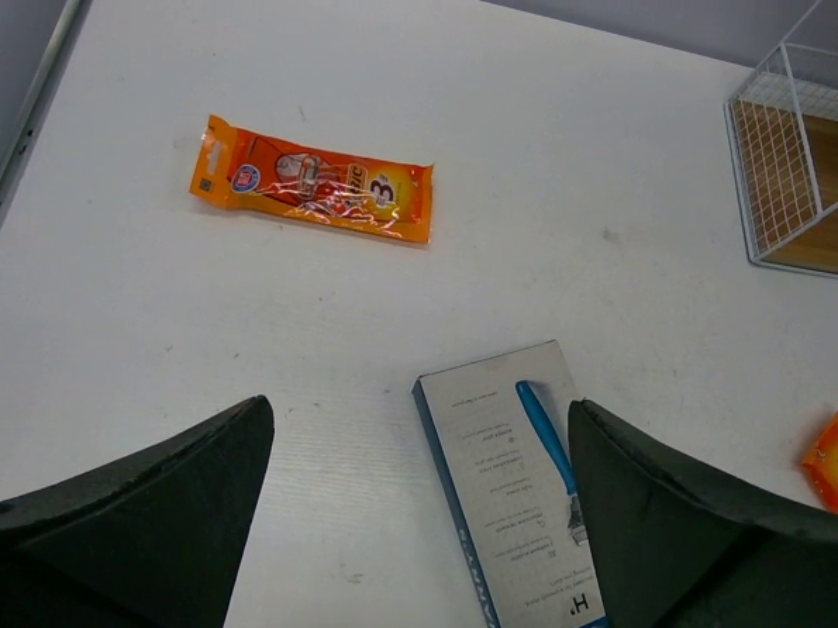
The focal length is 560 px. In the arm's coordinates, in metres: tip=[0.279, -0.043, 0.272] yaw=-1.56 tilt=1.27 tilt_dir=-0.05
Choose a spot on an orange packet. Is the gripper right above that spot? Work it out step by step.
Orange packet: at (248, 169)
Where the gripper would land: (360, 502)
Error right in the picture ≈ -0.104 m
Error up in the picture ≈ 0.242 m
Picture right, in the arm's axes = (cos(yaw), sin(yaw)) = (cos(-1.56), sin(-1.56)) = (0.011, -1.000)
Picture up, in the arm's axes = (-sin(yaw), cos(yaw)) = (1.000, 0.011)
Move = error right × picture right + error up × picture up = -0.104 × (0.011, -1.000) + 0.242 × (1.000, 0.011) = (0.241, 0.107) m
Target = tip + move = (0.279, -0.043) + (0.241, 0.107) = (0.520, 0.064) m
Length of the move = √(0.241² + 0.107²) = 0.264 m
Lined up (within 0.02 m)? 0.264 ≥ 0.02, so no
